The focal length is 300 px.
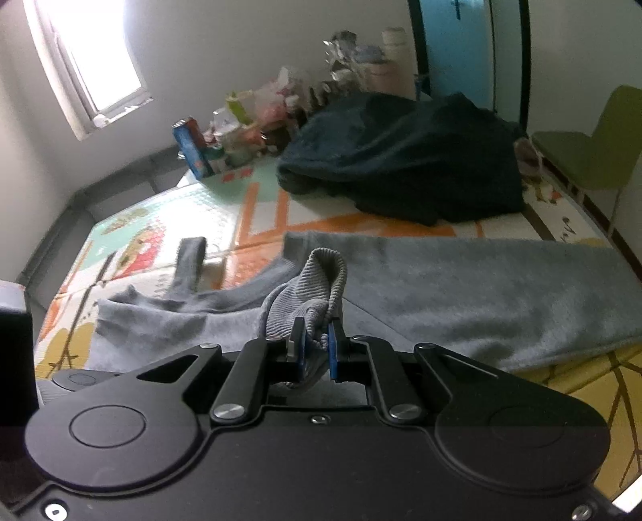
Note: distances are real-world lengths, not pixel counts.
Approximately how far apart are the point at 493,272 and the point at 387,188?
18.8cm

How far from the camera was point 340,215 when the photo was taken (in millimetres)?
479

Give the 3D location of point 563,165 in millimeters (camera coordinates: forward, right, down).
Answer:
(949, 1084, -383)

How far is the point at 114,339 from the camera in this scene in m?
0.345

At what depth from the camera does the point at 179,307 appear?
0.377 m

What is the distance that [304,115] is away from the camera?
69.6cm

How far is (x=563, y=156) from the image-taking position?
0.968 m

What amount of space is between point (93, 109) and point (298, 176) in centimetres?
163.6

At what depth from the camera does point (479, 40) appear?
1291 mm

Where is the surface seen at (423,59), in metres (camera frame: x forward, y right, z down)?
(1.171, 0.511, -0.934)

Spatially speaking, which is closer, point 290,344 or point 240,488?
point 240,488

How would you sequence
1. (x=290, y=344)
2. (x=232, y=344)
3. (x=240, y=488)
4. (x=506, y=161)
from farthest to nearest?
1. (x=506, y=161)
2. (x=232, y=344)
3. (x=290, y=344)
4. (x=240, y=488)

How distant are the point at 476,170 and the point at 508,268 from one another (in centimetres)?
15.1

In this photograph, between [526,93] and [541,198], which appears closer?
[541,198]

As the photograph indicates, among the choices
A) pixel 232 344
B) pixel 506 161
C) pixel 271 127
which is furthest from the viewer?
pixel 271 127

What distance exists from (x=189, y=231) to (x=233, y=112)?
385 mm

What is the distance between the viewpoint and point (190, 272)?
1.353ft

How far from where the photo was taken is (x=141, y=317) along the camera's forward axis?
36.3cm

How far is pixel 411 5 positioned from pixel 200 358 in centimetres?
149.0

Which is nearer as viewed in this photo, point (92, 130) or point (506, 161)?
point (506, 161)

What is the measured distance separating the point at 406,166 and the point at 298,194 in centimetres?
22.5

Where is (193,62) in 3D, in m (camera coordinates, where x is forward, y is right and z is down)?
(1.093, -0.571, -0.874)

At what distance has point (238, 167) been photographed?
0.692m
